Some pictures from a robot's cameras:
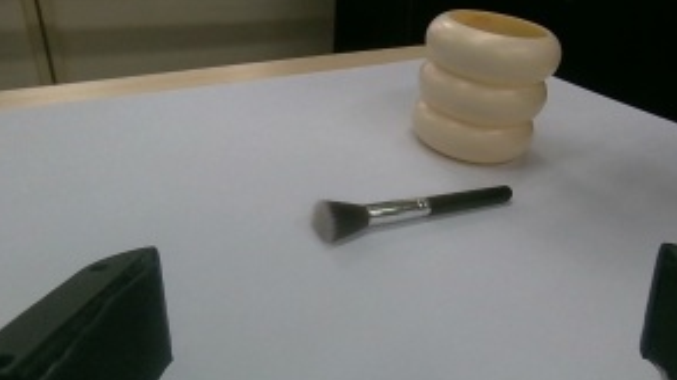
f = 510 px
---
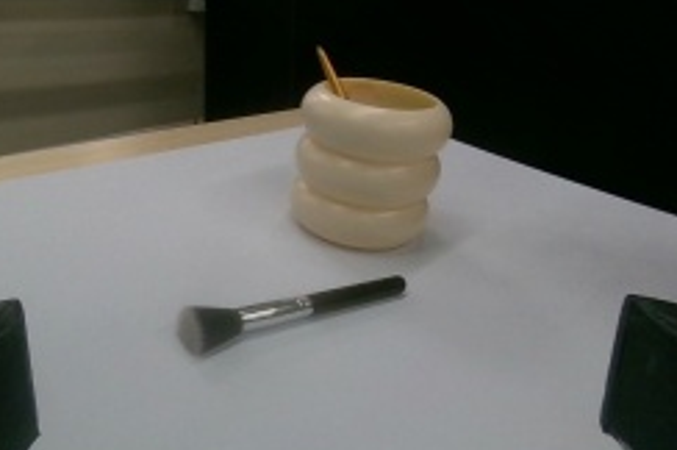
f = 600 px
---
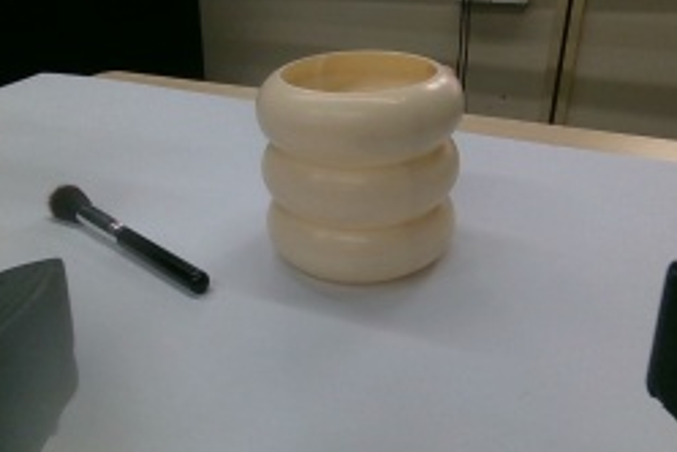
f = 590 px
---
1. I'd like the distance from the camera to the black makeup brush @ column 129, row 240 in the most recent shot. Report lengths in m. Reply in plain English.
It's about 0.335 metres away.
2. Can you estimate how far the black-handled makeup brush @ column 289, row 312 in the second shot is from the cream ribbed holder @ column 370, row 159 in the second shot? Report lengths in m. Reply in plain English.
Looks like 0.122 metres.
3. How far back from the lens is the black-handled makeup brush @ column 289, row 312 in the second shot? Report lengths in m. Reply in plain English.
The black-handled makeup brush @ column 289, row 312 in the second shot sits about 0.332 metres away.
